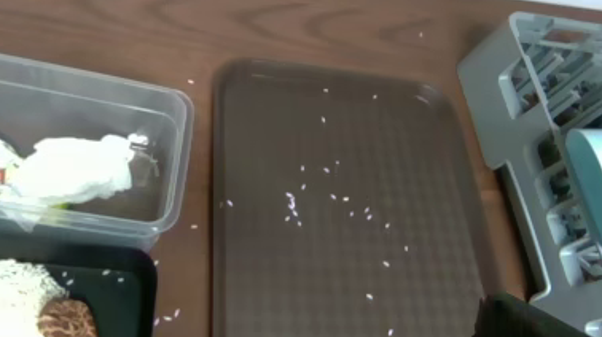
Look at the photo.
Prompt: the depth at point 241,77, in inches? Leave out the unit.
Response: 23.1

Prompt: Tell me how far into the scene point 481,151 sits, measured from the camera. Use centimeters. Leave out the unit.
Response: 65.8

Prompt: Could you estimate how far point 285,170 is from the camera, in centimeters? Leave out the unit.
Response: 54.8

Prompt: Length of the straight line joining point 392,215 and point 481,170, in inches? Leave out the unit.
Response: 5.7

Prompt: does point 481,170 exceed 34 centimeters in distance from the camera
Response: yes

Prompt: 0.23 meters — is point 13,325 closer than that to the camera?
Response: no

